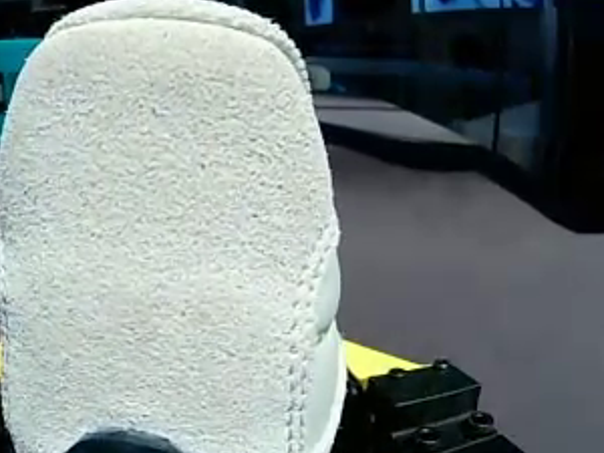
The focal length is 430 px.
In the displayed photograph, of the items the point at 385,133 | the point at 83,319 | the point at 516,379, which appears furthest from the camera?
the point at 385,133

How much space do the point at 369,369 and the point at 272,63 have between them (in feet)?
0.227

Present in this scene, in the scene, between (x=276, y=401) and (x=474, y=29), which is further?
(x=474, y=29)

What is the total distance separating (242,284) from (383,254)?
0.202 meters

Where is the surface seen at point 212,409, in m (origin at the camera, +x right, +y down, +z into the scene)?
(-0.013, 0.029, 0.063)

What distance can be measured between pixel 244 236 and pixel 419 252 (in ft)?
0.700

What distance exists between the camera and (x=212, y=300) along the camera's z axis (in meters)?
0.066

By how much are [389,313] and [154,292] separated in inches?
6.30

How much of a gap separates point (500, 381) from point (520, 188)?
0.950ft

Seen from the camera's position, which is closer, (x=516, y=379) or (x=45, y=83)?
(x=45, y=83)

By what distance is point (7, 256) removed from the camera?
0.060 meters

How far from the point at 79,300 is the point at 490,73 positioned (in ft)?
7.669

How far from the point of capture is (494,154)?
0.508 metres

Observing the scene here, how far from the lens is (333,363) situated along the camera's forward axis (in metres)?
0.078

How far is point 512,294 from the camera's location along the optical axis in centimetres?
22.1

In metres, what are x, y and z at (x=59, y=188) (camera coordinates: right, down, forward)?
(-0.039, -0.006, 0.061)

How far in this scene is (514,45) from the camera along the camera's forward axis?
5.947ft

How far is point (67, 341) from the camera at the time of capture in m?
0.059

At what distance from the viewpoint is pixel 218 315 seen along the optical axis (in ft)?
0.215

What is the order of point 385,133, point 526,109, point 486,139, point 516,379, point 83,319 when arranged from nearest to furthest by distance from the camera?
point 83,319 → point 516,379 → point 385,133 → point 526,109 → point 486,139

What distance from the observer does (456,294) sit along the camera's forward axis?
221mm

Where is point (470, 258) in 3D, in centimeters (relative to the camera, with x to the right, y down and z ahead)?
(10.9, 2.2, 26.0)
